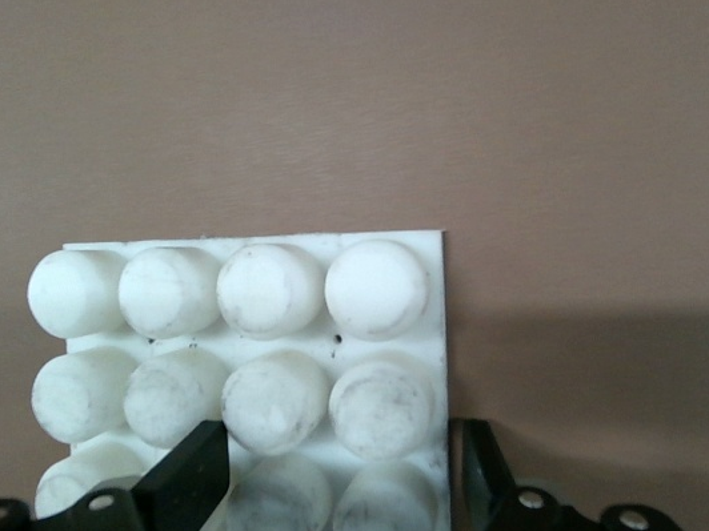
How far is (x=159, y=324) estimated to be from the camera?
15.4 cm

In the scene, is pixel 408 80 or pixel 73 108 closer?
pixel 408 80

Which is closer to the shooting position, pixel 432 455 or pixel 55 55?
pixel 432 455

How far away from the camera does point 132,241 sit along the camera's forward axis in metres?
0.177

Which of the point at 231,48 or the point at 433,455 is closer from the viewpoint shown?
the point at 433,455

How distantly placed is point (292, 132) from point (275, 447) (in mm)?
96

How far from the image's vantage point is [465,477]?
0.142 m

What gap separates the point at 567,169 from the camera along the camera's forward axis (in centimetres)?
14.6

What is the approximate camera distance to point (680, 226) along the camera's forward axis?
13.9 cm

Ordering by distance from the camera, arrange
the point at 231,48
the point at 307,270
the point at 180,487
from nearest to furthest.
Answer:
the point at 180,487 → the point at 307,270 → the point at 231,48

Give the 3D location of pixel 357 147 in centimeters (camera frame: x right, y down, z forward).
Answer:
(0.1, -3.7, 16.2)

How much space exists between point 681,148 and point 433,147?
0.070 metres

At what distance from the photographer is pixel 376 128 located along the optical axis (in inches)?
6.31

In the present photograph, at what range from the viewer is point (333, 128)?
0.538ft

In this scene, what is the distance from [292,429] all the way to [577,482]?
0.084m

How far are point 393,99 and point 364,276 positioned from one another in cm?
6.0

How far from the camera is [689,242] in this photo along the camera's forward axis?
0.138m

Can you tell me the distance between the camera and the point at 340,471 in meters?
0.155

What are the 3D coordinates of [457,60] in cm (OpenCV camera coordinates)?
(3.1, -6.2, 15.3)

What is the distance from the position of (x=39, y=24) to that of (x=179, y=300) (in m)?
0.125

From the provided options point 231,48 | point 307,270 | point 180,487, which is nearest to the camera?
point 180,487

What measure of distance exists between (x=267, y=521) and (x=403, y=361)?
5.8 centimetres

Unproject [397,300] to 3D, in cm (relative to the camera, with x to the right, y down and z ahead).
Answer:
(1.1, 0.9, 13.4)
